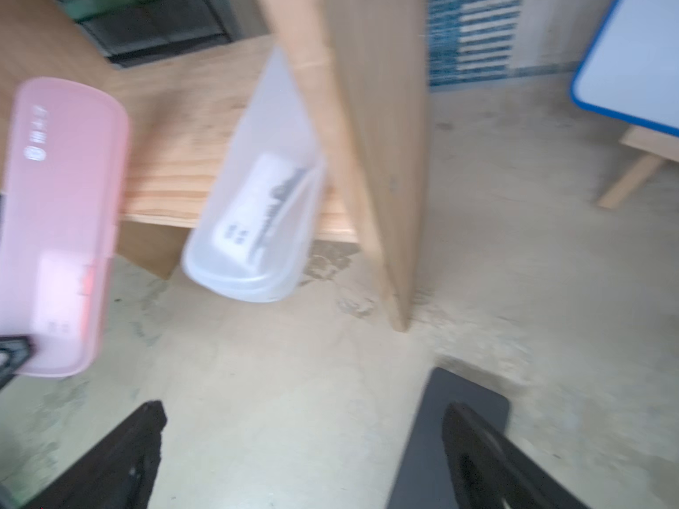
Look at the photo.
Tell me how far it is between the spot at pixel (x=181, y=65) and the spot at pixel (x=484, y=449). I need it in metres. -> 0.409 meters.
Please identify which of the spot at pixel (x=442, y=25) and the spot at pixel (x=104, y=103) is nearest the camera. -> The spot at pixel (x=104, y=103).
Estimate the distance that separates the spot at pixel (x=104, y=103) and the spot at pixel (x=294, y=222). I need it in metres. -> 0.196 meters.
Which has more distance from the camera: the spot at pixel (x=181, y=65) or the spot at pixel (x=294, y=222)? -> The spot at pixel (x=181, y=65).
